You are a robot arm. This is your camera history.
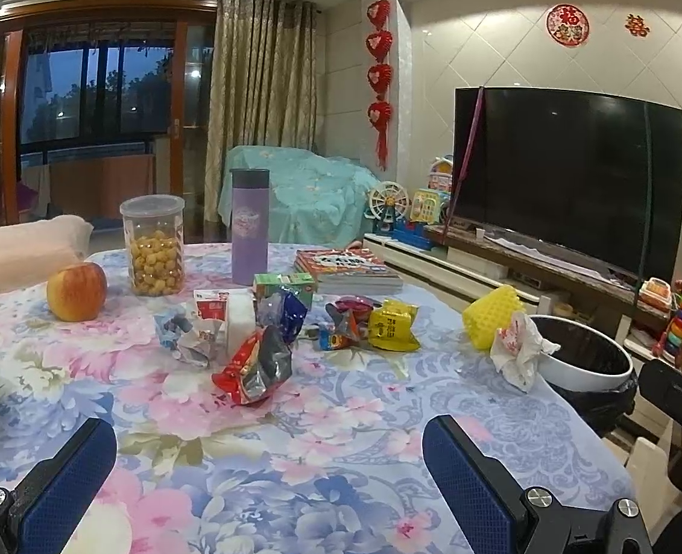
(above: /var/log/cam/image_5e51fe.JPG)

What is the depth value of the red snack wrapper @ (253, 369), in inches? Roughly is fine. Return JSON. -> {"result_in": 11}
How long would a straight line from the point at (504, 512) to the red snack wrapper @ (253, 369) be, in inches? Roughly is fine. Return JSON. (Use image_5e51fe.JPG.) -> {"result_in": 10}
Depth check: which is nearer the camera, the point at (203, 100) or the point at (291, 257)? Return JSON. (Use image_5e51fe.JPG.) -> {"result": "point at (291, 257)"}
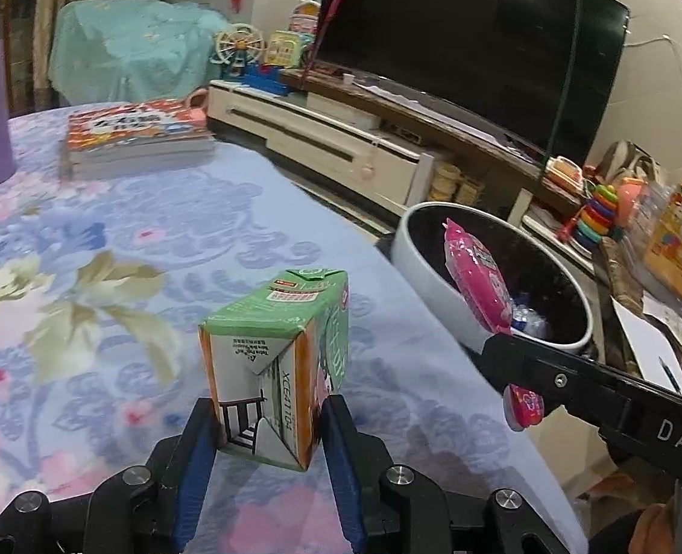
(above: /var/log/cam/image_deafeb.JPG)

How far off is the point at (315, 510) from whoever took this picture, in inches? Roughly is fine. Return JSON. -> {"result_in": 5}
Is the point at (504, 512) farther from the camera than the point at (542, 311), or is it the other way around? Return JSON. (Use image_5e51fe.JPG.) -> {"result": "point at (542, 311)"}
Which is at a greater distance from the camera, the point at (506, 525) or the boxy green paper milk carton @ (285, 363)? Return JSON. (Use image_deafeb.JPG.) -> {"result": "boxy green paper milk carton @ (285, 363)"}
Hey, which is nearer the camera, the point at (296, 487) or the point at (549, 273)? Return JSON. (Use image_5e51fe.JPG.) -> {"result": "point at (296, 487)"}
